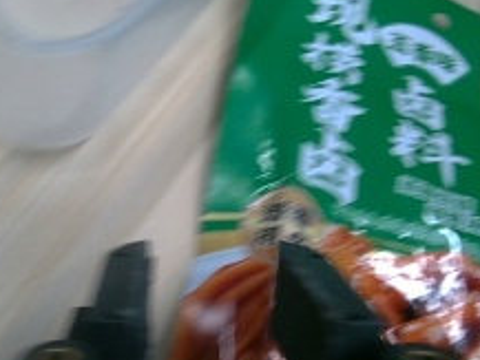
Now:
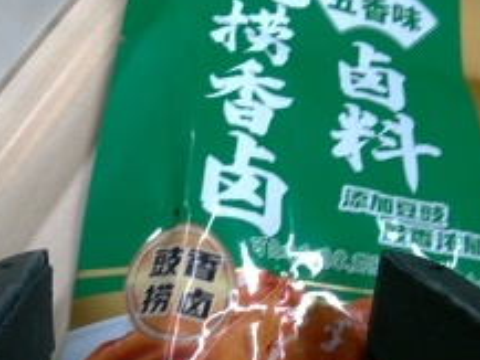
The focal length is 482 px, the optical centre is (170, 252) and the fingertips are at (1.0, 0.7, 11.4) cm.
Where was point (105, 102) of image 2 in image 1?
[221, 97]
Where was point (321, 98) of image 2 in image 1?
[381, 113]
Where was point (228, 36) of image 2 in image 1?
[313, 59]
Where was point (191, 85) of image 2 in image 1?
[290, 91]
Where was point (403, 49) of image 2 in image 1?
[442, 86]
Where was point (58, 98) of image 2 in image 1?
[184, 90]
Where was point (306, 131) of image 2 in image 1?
[371, 134]
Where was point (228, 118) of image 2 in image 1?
[314, 118]
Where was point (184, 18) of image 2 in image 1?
[285, 41]
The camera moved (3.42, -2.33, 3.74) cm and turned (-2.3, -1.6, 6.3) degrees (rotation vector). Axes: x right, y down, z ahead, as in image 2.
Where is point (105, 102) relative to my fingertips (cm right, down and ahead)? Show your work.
Match in image 1: (221, 97)
Lens distortion: small
With the camera's turn undone = (221, 97) rotated by (2.3, 1.6, -6.3) degrees = (217, 69)
Shift in x = 217 - 105 = 112 px
Pixels from centre = 217 - 170 = 47 px
Depth = (focal length * move right - pixels from centre * move ahead) / shift = (482 * 3.42 - 47 * 3.74) / 112 = (1648.44 - 175.78) / 112 = 1472.66 / 112 = 13.1 cm
Right of the camera = (x - centre x) * depth / focal length = (105 - 170) * 13.1 / 482 = -1.8 cm
Down from the camera = (y - centre y) * depth / focal length = (102 - 252) * 13.1 / 482 = -4.1 cm
From the fingertips = (right, down, depth) - fingertips = (-1.8, -4.1, 13.1) - (1.0, 0.7, 11.4) = (-2.8, -4.8, 1.7) cm
If I closed now, would that point be between the fingertips? no
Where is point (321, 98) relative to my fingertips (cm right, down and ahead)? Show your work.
Match in image 1: (381, 113)
Lens distortion: small
With the camera's turn undone = (381, 113) rotated by (2.3, 1.6, -6.3) degrees = (382, 66)
Shift in x = 382 - 321 = 61 px
Pixels from centre = 382 - 170 = 212 px
Depth = (focal length * move right - pixels from centre * move ahead) / shift = (482 * 3.42 - 212 * 3.74) / 61 = (1648.44 - 792.88) / 61 = 855.56 / 61 = 14.0 cm
Right of the camera = (x - centre x) * depth / focal length = (321 - 170) * 14.0 / 482 = 4.4 cm
Down from the camera = (y - centre y) * depth / focal length = (98 - 252) * 14.0 / 482 = -4.5 cm
From the fingertips = (right, down, depth) - fingertips = (4.4, -4.5, 14.0) - (1.0, 0.7, 11.4) = (3.4, -5.2, 2.6) cm
If I closed now, would that point be between the fingertips? no
